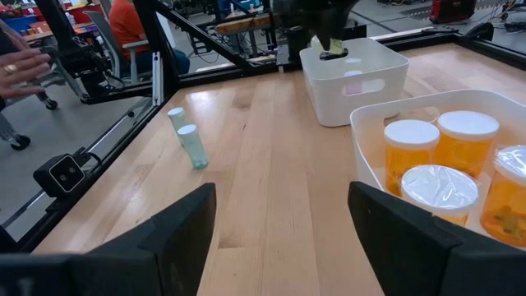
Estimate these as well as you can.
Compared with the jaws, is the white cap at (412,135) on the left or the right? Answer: right
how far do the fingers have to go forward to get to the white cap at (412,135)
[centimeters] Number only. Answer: 13
